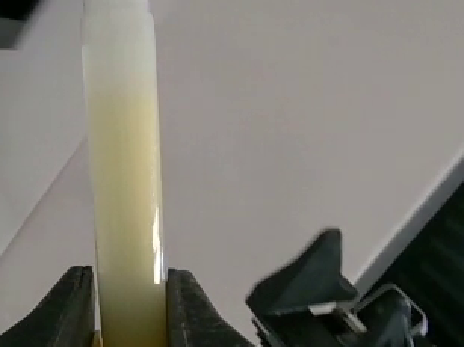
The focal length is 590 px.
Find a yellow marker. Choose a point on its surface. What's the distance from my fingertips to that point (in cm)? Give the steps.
Where the fingertips would meet: at (135, 278), depth ≈ 14.9 cm
Yellow marker: at (118, 23), depth ≈ 11.3 cm
Ahead = object depth − fingertip depth = 11.3 − 14.9 = -3.6 cm
Right of the fingertips ≈ -0.2 cm
Down from the fingertips ≈ -5.3 cm
Total distance = √(ahead² + right² + down²) = √((-3.6)² + (-0.2)² + (-5.3)²) = 6.4 cm
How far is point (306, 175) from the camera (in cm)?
77.4
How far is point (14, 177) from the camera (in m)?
0.815
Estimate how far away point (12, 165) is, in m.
0.809
